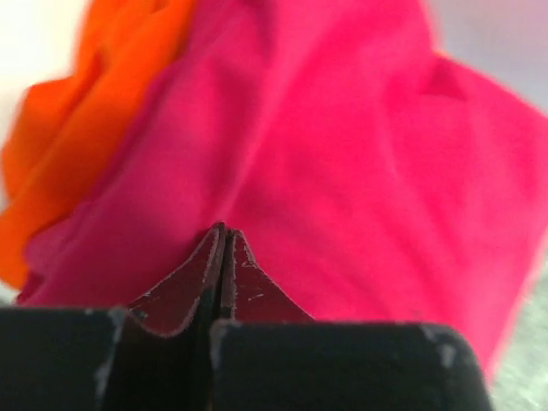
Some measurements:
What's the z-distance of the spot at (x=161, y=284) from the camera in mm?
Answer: Roughly 93 mm.
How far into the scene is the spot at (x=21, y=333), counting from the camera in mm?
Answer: Roughly 32 mm.
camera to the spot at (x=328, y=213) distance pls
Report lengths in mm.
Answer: Roughly 179 mm.
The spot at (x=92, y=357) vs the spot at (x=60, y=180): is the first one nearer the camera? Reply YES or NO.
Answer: YES.
